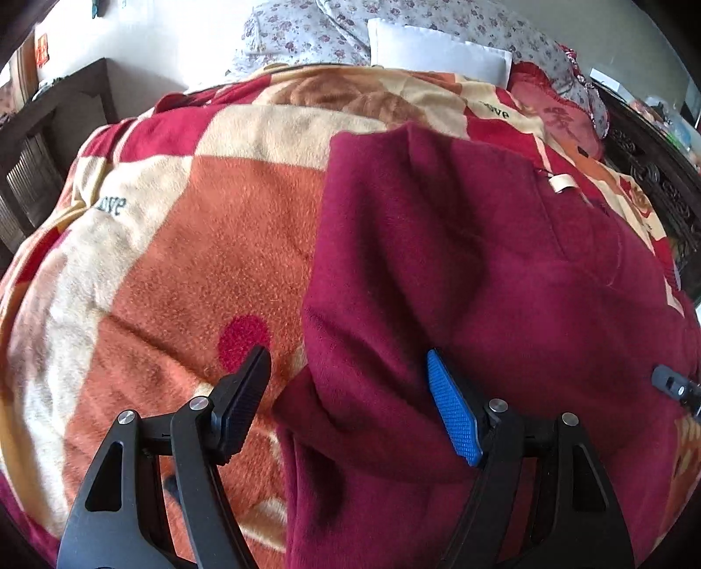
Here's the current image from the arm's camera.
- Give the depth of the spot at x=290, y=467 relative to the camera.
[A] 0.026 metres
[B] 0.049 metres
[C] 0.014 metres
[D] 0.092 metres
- [D]
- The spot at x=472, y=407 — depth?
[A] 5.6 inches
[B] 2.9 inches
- [B]
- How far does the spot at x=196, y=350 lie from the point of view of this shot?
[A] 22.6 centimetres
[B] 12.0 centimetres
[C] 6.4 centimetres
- [B]
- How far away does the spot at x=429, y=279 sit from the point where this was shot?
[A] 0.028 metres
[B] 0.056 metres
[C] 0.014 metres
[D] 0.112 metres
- [D]
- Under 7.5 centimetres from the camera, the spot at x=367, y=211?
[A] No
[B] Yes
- [A]
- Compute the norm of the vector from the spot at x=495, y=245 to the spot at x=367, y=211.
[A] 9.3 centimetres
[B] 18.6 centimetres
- [A]
